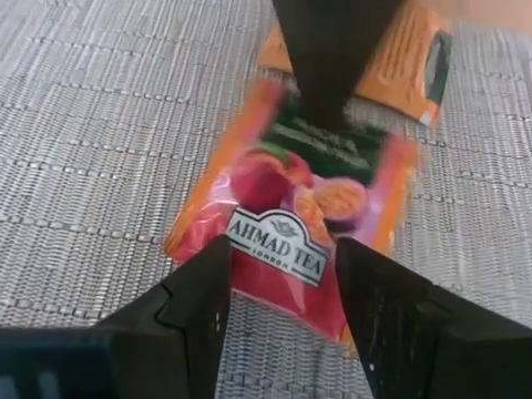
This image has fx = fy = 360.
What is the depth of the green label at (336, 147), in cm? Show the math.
Real size ≈ 3.7 cm
Opposite edges: (274, 123), (378, 163)
Apparent size = √((378 − 274)² + (163 − 123)²) = 111 px
Distance = focal length × real size / apparent size = 360 × 3.7 / 111 = 12.0 cm
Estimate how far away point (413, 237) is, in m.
0.12
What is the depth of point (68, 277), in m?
0.10
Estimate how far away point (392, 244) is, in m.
0.11
